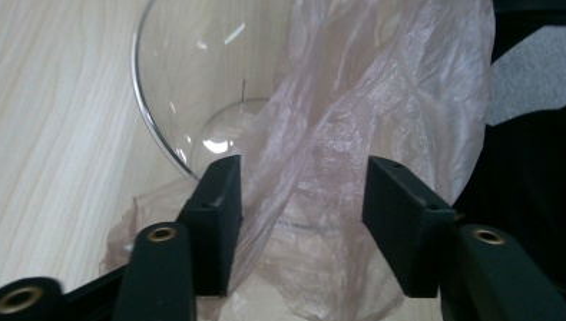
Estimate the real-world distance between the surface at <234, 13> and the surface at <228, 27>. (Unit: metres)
0.022 m
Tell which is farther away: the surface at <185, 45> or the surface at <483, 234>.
the surface at <185, 45>
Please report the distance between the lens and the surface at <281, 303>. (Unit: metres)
0.253 m
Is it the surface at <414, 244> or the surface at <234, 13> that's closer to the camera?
the surface at <414, 244>
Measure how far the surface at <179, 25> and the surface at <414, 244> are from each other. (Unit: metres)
0.334 m
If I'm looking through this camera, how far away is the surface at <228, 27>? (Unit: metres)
0.341 m
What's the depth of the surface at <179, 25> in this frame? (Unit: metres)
0.329 m
